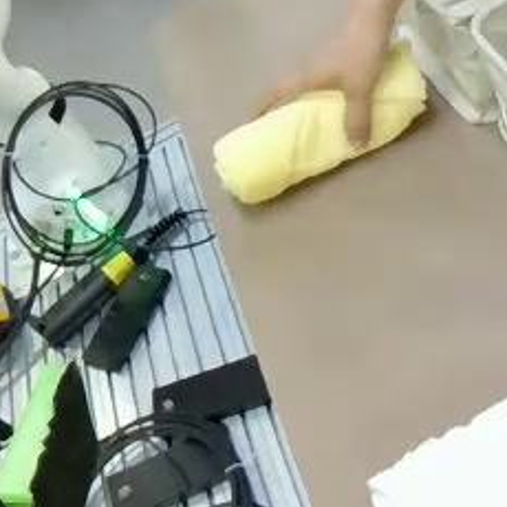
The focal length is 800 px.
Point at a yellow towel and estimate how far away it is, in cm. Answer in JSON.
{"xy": [296, 144], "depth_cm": 77.4}
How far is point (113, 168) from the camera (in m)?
1.127
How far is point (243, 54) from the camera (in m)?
1.042
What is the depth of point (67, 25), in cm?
354.9
